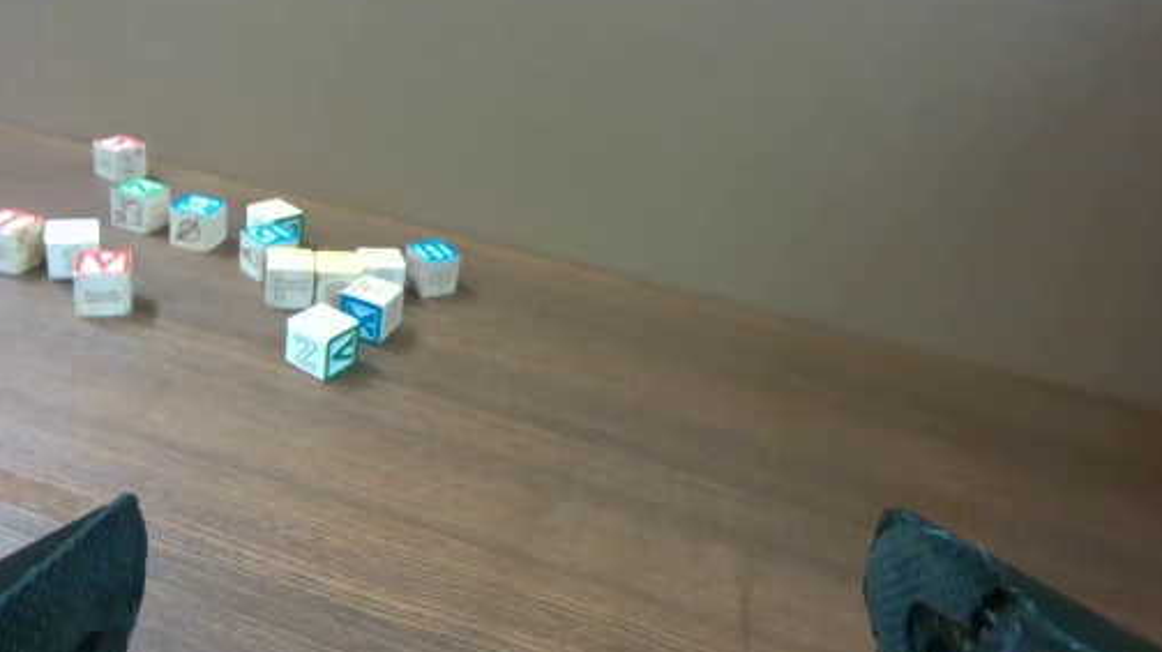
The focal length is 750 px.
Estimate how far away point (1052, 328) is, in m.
0.59
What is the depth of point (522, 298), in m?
0.57
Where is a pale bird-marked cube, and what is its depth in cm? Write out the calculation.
Pixel: (321, 342)
Edge pixels: (322, 305), (322, 378)
Size in pixels = 378 − 305 = 73 px
True size ≈ 4.3 cm
Depth = focal length × true size / size in pixels = 750 × 4.3 / 73 = 44.2 cm
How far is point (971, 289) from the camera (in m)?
0.59
